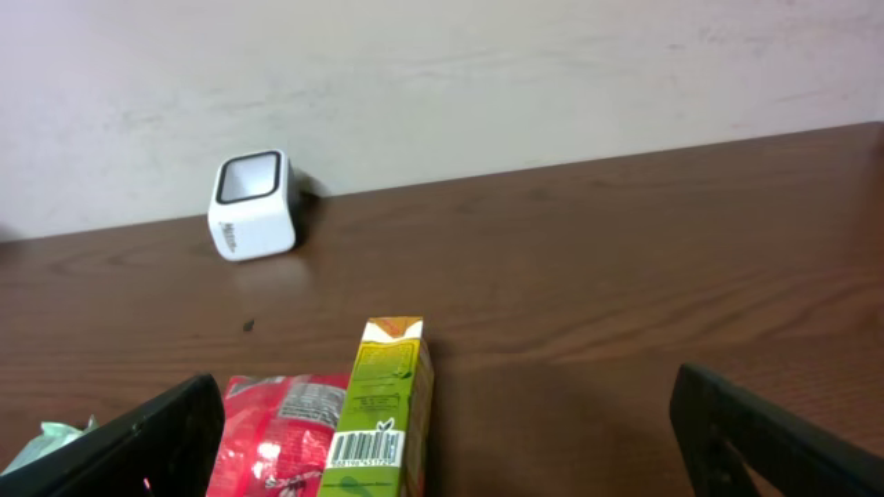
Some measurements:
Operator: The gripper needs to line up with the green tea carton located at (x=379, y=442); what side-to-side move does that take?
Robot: left by 2.8 cm
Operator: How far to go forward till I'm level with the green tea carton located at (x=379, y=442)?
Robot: 8.4 cm
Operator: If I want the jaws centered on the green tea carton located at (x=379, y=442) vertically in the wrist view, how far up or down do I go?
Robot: down by 10.3 cm
